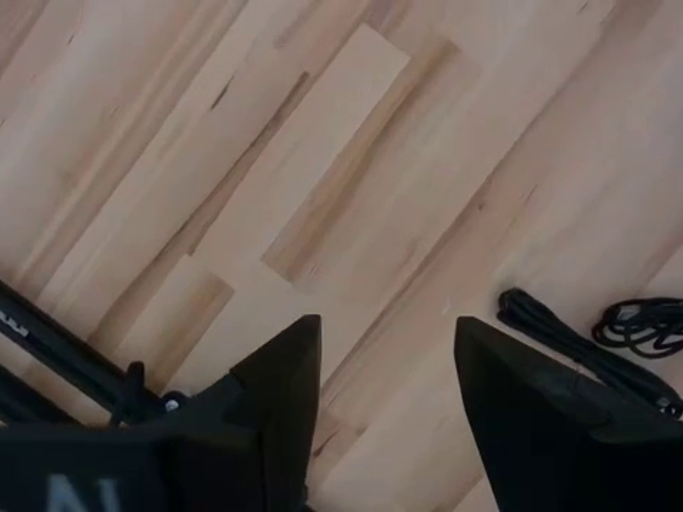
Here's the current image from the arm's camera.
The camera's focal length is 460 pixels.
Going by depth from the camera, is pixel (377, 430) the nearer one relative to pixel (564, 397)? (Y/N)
N
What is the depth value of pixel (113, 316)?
Its depth is about 35.0 cm.
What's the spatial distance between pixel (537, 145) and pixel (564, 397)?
I get 29.3 cm.
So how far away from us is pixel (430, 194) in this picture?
Its depth is about 32.9 cm.
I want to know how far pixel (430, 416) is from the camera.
34.5 cm or so.
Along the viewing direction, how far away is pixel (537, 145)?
The depth is 32.1 cm.
